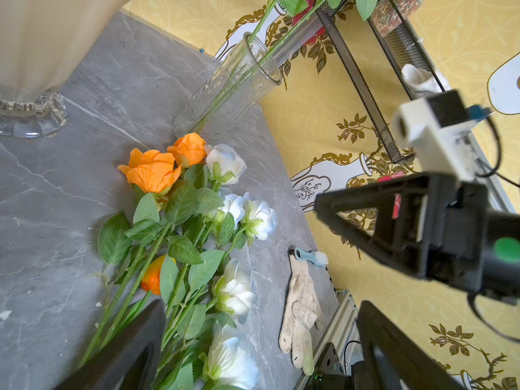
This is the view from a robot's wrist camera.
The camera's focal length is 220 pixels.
[INFO] the cream-white bloom at (229, 367) lateral displacement (centimeters; use signs: + is right): -3
[INFO] measured fingertip distance to the leaf at (114, 242) (centimeters): 23
[INFO] TCP to the cream-white bloom at (229, 367) along tool axis (centimeters): 7
[INFO] Aim at the cream-white bloom at (229, 367) image vertical direction: down
